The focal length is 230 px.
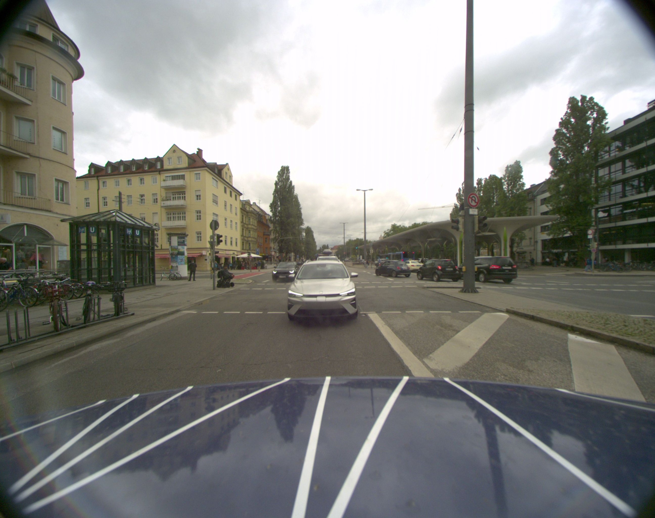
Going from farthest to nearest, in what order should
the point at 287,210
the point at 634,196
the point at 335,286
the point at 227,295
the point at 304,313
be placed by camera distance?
the point at 287,210, the point at 634,196, the point at 227,295, the point at 335,286, the point at 304,313

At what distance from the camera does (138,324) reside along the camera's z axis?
6166 mm

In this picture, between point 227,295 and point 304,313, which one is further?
point 227,295

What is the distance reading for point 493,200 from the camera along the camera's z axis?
6335cm

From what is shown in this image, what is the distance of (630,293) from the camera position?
11.1 meters

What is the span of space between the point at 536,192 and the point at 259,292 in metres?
70.0

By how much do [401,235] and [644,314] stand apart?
41843 millimetres

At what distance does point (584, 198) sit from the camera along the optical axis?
35625mm

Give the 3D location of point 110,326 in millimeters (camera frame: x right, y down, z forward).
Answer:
(-5718, 1699, 6024)

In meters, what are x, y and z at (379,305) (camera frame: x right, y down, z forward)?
(1.78, 1.54, 8.15)

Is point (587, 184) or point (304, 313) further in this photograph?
point (587, 184)

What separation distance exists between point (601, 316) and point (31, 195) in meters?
30.5

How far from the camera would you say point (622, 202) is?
119 ft

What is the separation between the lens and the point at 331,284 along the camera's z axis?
241 inches

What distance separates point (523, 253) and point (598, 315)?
69.2 m

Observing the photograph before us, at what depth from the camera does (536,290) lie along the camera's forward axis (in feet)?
38.0

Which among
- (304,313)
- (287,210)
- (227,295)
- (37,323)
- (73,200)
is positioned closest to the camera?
(304,313)

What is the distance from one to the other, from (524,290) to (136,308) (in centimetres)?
1706

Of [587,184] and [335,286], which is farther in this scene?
[587,184]

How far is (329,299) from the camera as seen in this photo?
515 centimetres

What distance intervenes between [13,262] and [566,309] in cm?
2879

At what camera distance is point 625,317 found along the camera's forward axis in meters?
6.06

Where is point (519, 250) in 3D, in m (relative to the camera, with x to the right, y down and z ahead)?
(50.49, -2.85, 61.00)
